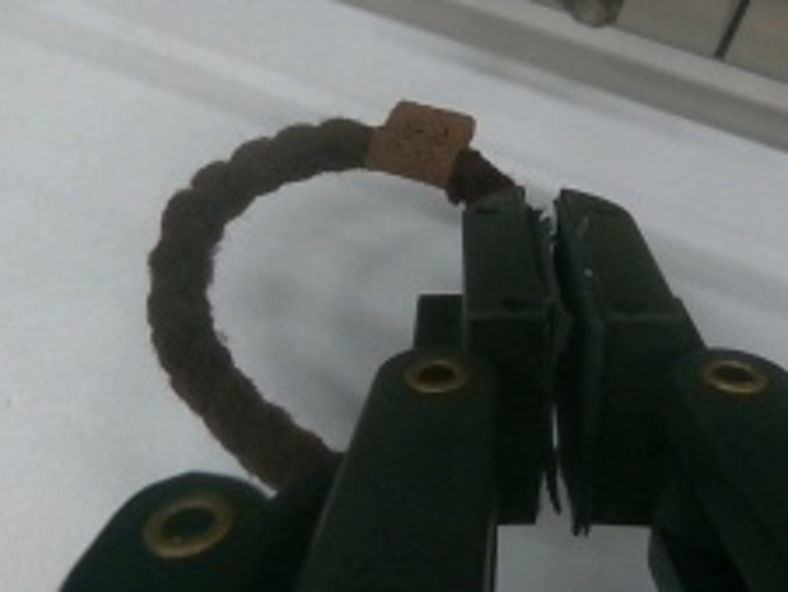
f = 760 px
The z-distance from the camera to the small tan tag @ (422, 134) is 10.4 cm.
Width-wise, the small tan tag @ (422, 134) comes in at 1.2 cm.
